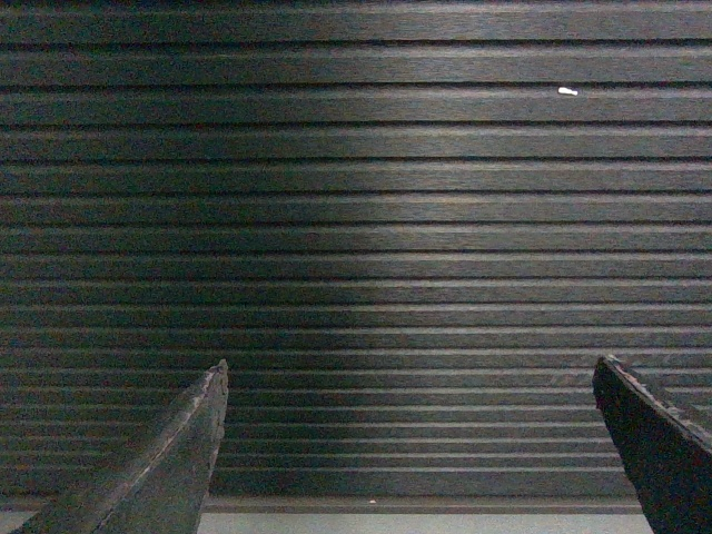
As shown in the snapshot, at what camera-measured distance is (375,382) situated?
384 millimetres

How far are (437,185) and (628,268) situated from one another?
0.160 metres

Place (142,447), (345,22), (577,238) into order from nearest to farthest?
(142,447) → (345,22) → (577,238)

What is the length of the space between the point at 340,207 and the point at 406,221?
0.047 metres

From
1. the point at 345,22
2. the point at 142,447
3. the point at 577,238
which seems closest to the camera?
the point at 142,447

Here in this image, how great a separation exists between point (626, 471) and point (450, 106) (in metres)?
0.236

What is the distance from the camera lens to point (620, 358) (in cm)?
37.0

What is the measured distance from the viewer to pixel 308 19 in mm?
253

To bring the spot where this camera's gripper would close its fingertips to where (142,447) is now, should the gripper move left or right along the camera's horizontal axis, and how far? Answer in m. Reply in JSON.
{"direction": "left", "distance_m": 0.046}

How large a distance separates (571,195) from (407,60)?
0.141 m

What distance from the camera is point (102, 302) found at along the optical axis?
34.7 cm

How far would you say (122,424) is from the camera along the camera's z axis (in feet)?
1.309

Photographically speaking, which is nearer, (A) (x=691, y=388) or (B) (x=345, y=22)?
(B) (x=345, y=22)

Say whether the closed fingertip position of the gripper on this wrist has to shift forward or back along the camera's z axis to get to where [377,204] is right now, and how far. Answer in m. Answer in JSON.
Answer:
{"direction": "forward", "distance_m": 0.204}

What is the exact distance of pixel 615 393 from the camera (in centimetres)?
9.0

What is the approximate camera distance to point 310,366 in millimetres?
377

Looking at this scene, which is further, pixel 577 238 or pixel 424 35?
pixel 577 238

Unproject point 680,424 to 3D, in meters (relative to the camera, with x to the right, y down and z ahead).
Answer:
(0.053, 0.025, 0.076)

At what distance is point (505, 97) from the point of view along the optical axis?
274 millimetres

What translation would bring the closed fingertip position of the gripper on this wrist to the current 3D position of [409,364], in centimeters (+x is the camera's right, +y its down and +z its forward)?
(2.9, 5.2, 27.6)

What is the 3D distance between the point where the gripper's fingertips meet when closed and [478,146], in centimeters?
22.3

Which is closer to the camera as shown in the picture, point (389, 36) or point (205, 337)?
point (389, 36)

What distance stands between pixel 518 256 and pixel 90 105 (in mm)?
302

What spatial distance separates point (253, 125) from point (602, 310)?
0.957ft

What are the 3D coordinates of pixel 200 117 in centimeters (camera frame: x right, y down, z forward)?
(-10.2, -9.9, 27.8)

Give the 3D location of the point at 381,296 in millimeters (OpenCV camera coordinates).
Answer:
(13, 16, 342)

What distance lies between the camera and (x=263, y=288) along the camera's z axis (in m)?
0.338
